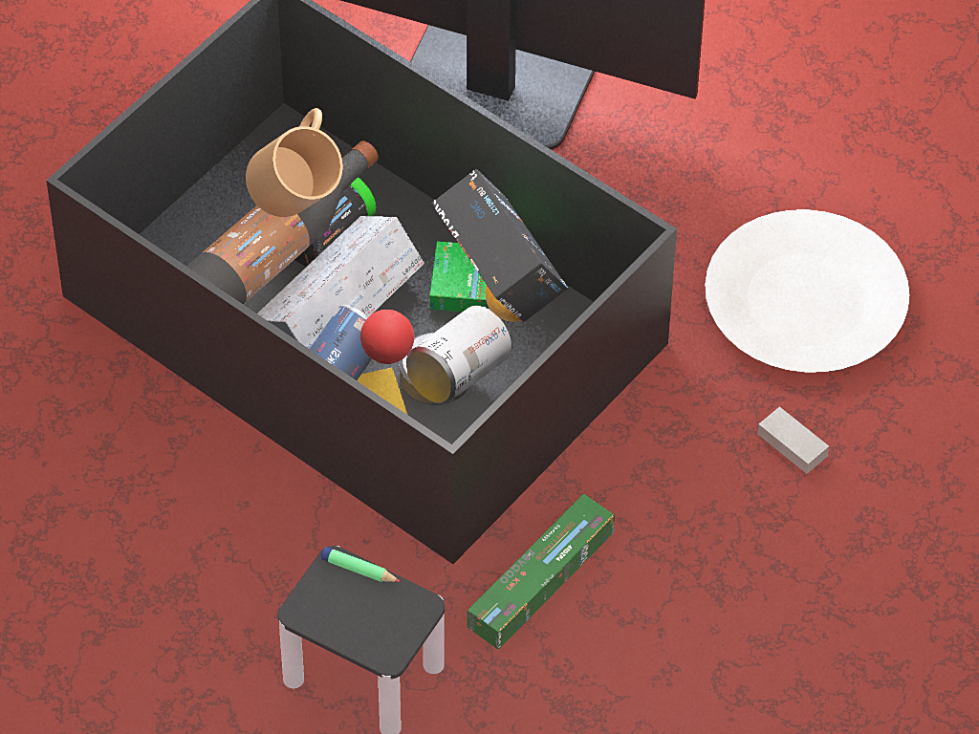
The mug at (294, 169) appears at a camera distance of 14 ft.
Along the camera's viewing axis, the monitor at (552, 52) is 15 ft out.
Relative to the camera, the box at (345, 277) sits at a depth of 14 ft.
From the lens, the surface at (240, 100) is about 15 ft away.
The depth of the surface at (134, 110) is 14 ft.
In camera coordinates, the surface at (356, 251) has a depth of 14 ft.
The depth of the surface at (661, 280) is 14 ft.
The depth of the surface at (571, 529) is 14 ft.
